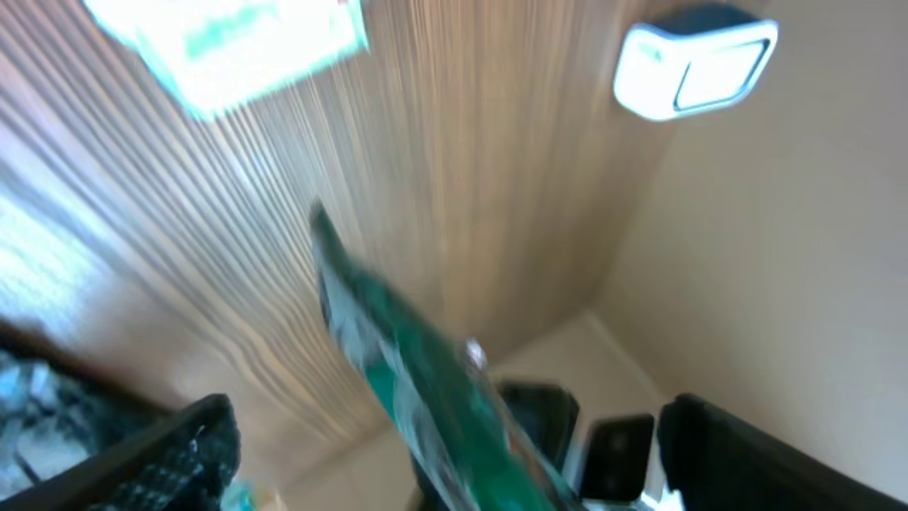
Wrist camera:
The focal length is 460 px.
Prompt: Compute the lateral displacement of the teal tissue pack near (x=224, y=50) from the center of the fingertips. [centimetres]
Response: left 12.4 cm

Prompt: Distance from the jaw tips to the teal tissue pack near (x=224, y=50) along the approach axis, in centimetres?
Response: 20.1 cm

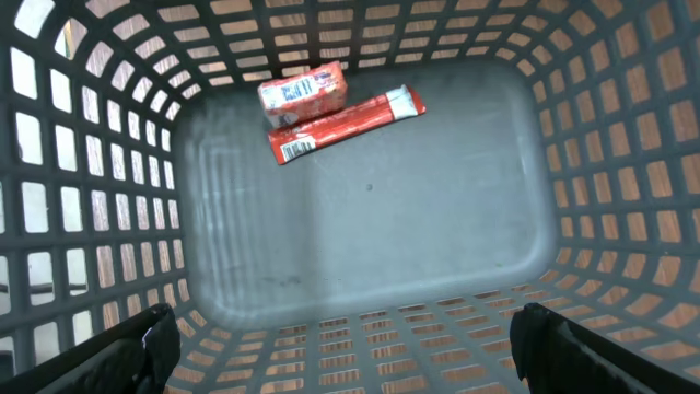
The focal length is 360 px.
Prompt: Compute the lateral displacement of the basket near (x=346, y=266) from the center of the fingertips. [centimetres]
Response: left 0.4 cm

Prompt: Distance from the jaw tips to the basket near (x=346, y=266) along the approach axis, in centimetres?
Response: 20.9 cm

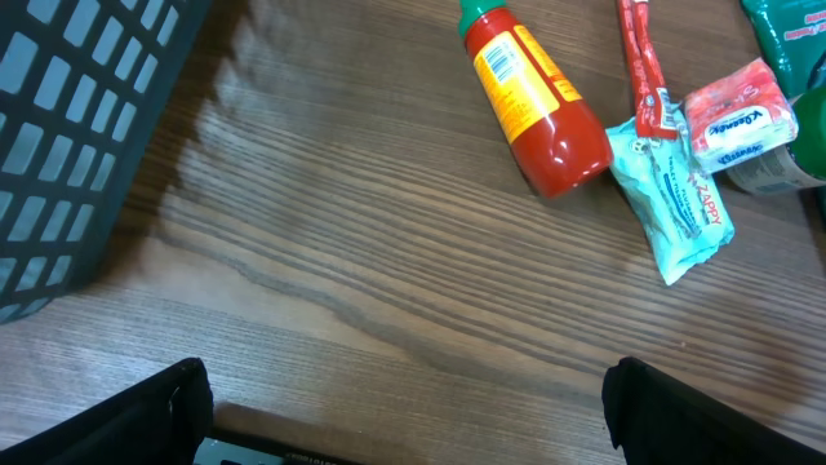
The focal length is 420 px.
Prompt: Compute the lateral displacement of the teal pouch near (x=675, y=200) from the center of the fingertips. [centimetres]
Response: right 19.7 cm

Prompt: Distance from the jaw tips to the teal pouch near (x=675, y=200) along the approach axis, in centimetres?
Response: 22.0 cm

